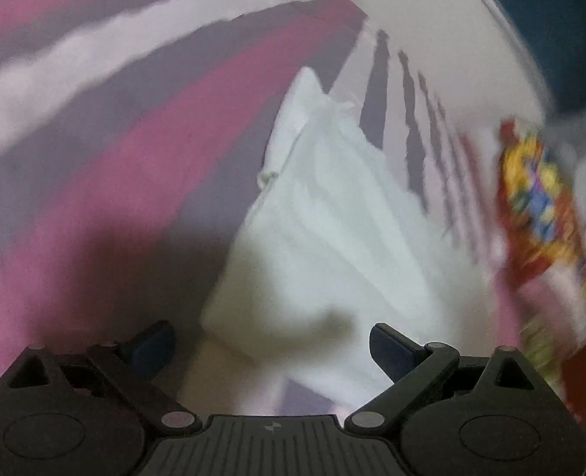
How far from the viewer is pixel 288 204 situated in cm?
22.4

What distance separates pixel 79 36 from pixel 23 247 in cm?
16.8

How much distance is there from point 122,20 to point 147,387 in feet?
0.896

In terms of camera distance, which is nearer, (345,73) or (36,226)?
(36,226)

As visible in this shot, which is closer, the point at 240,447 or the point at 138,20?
the point at 240,447

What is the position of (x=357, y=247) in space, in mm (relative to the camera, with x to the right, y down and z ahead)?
(52, 7, 259)

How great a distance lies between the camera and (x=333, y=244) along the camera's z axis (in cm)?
23.8

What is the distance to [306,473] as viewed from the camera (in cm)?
4.5

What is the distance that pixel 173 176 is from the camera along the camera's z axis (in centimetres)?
17.2

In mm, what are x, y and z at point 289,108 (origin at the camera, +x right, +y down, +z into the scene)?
(-2, -115, 272)

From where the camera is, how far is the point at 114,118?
0.159 m

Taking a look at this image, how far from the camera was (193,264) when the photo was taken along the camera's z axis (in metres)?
0.158

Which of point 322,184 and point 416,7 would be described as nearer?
point 322,184

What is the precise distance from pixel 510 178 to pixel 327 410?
0.835 meters

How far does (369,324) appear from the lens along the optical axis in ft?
0.759

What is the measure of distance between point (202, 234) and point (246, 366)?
0.073 metres

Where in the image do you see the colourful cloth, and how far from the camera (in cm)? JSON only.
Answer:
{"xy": [541, 205], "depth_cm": 62.8}

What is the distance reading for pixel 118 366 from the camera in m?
0.076
